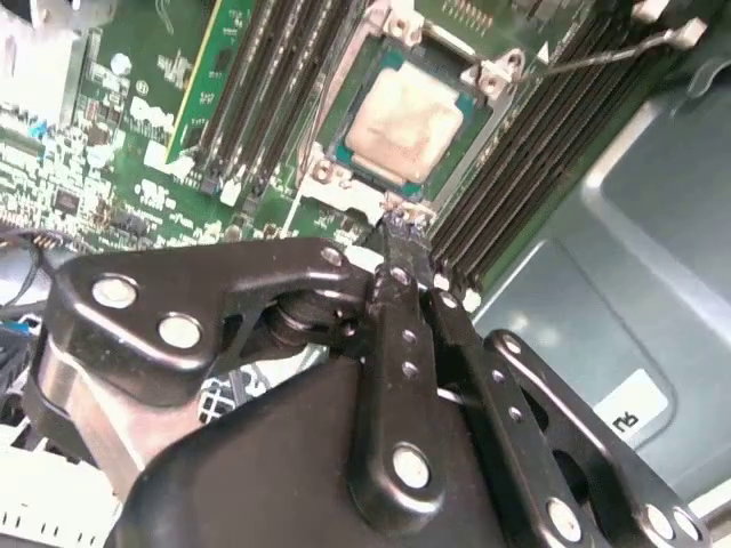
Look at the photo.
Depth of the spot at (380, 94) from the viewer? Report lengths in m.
Roughly 0.195 meters from the viewpoint.
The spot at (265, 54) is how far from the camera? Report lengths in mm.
190 millimeters.
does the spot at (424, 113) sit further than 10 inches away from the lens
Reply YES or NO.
NO.
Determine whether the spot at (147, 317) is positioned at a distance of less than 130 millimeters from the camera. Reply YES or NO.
YES.
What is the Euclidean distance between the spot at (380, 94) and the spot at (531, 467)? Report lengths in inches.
About 6.5 inches.
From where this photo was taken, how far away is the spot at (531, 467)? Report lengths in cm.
Roughly 7.2 centimeters from the viewpoint.
